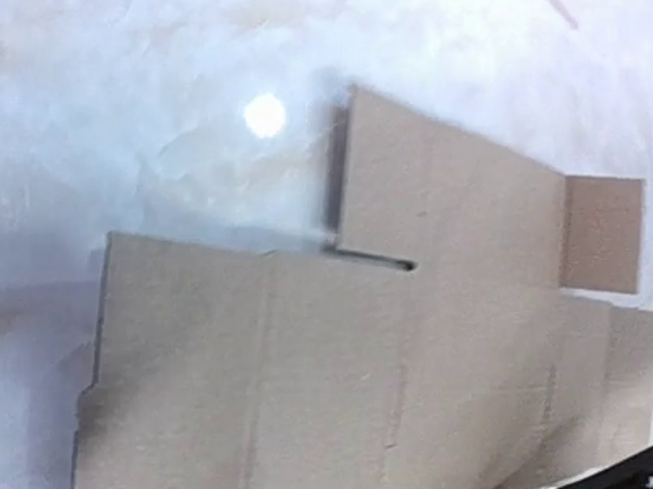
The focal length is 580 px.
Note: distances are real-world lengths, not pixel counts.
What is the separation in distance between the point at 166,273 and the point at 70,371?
3.9cm

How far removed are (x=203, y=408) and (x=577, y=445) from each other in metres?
0.23

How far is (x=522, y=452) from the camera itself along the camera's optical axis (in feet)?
0.84

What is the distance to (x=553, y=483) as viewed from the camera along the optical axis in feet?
0.90

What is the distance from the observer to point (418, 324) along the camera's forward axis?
0.21m

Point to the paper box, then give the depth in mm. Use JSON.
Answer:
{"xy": [384, 354], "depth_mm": 198}

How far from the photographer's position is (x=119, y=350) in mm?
137

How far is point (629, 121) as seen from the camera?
0.34 m

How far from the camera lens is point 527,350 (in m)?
0.25

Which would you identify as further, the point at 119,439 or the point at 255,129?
the point at 255,129

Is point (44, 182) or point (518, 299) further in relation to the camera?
point (518, 299)

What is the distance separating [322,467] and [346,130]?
11.6cm

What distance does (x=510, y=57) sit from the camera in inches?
10.41

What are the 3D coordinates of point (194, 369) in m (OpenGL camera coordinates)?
(-0.036, -0.034, -0.150)

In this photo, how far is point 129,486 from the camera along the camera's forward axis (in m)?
0.14

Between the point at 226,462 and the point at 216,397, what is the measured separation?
21 millimetres

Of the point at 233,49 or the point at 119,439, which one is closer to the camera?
the point at 119,439

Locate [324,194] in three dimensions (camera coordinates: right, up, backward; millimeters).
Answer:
(-1, 17, -194)
